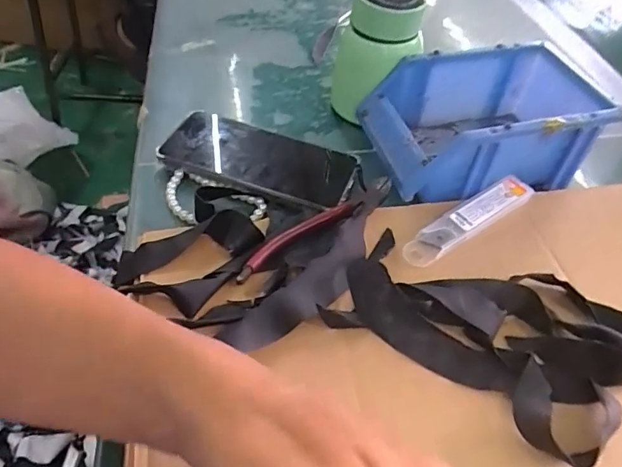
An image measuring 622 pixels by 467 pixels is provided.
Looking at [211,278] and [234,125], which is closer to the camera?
[211,278]

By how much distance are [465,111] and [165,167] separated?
297 millimetres

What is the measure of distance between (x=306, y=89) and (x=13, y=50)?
2123 mm

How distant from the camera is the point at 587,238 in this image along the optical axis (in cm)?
39.0

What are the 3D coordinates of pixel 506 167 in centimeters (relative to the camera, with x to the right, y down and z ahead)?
(15.7, -5.3, 39.6)

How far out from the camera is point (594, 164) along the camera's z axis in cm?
61.0

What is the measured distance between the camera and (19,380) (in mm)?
199

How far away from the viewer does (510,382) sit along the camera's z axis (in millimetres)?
293

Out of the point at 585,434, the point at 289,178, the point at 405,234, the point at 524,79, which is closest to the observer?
the point at 585,434

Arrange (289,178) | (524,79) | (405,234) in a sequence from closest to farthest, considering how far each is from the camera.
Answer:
(405,234)
(289,178)
(524,79)

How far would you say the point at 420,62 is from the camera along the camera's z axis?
0.433m

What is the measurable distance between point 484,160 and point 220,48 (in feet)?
1.211

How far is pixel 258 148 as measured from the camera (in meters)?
0.433

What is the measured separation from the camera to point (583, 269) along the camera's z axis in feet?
1.249

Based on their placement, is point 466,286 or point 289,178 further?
point 289,178

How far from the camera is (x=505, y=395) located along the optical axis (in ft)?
0.948

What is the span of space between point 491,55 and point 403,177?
0.528 ft

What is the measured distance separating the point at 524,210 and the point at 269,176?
204 mm

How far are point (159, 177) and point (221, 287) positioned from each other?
0.150 m

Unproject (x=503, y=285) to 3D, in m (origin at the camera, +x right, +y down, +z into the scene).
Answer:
(0.126, 0.034, 0.326)

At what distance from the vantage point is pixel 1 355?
0.199m

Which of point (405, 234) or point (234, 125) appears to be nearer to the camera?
point (405, 234)

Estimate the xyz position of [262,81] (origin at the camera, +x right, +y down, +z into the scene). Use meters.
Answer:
(-0.054, -0.170, 0.537)
